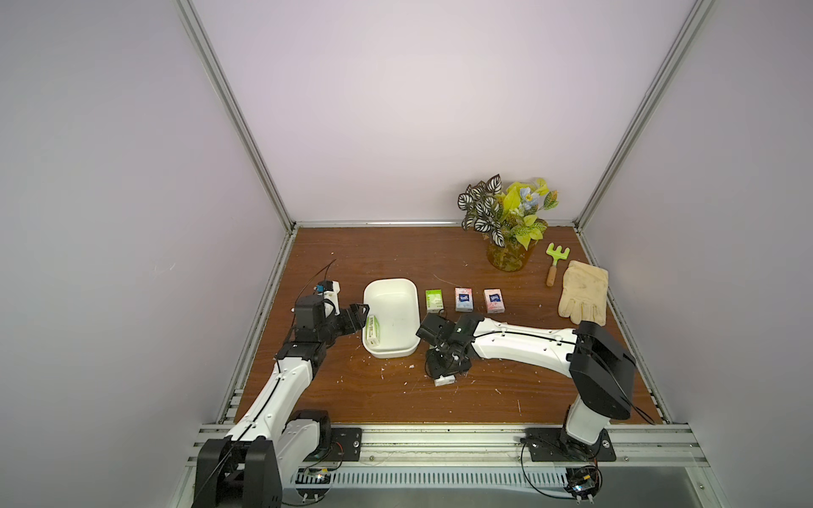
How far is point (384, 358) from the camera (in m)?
0.887
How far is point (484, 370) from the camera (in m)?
0.868
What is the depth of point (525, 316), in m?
0.981
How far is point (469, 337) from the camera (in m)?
0.589
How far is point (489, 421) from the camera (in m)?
0.784
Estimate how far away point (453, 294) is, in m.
1.019
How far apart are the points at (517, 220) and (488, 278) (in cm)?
26.2
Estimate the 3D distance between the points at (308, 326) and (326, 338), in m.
0.069
